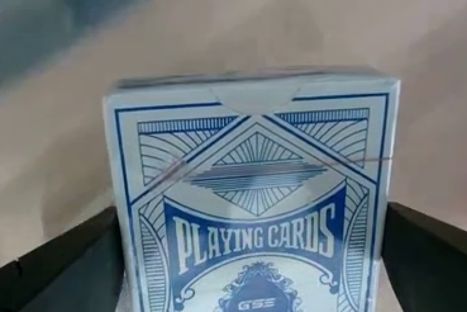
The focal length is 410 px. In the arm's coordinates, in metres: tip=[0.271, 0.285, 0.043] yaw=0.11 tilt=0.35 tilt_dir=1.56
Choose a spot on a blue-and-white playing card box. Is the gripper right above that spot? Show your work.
Blue-and-white playing card box: pixel (252, 236)
Going straight down, the gripper lands at: (262, 226)
Offset right in the picture ≈ -0.004 m
Offset up in the picture ≈ 0.000 m
Picture right, in the arm's axes = (cos(yaw), sin(yaw)) = (cos(0.11), sin(0.11)) = (0.994, 0.110)
Picture up, in the arm's axes = (-sin(yaw), cos(yaw)) = (-0.110, 0.994)
Move = offset right × picture right + offset up × picture up = -0.004 × (0.994, 0.110) + 0.000 × (-0.110, 0.994) = (-0.004, 0.000) m
New position = tip + move = (0.271, 0.285) + (-0.004, 0.000) = (0.267, 0.285) m
Distance to move = √((-0.004)² + 0.000²) = 0.004 m
Lined up (within 0.02 m)? 0.004 < 0.02, so yes
